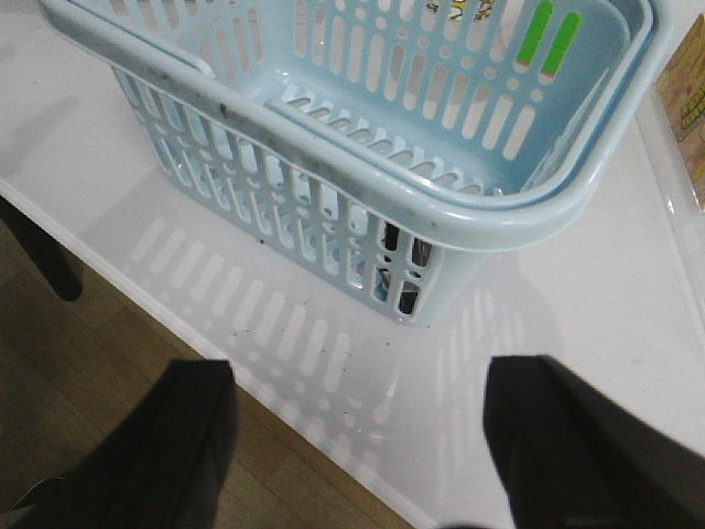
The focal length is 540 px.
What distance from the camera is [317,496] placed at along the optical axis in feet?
3.393

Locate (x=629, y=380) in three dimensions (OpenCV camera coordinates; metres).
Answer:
(0.195, 0.090, 0.381)

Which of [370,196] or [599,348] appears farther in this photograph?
[599,348]

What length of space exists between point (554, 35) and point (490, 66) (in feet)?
0.169

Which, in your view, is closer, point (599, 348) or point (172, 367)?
point (172, 367)

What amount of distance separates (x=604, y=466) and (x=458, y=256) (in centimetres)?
20.0

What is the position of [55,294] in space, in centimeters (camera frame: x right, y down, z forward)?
(-66.8, 9.8, 124.6)

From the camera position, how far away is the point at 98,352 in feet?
3.874

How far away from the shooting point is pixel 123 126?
474 millimetres

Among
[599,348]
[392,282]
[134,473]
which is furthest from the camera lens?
[599,348]

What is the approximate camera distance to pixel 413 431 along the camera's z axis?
1.162ft

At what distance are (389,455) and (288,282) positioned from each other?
0.141 m

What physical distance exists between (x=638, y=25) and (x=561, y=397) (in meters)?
0.277

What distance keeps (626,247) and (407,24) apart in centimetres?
24.7

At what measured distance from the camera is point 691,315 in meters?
0.411

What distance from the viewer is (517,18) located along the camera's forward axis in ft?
1.232

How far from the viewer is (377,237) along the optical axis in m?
0.296

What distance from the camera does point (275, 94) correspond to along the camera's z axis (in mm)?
495

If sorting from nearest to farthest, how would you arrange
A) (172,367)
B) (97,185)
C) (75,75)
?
(172,367) < (97,185) < (75,75)

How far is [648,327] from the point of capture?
403mm

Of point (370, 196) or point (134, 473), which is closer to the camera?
point (134, 473)

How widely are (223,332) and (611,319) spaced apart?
0.284m

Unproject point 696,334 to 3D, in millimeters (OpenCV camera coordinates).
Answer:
(256, 61, 403)
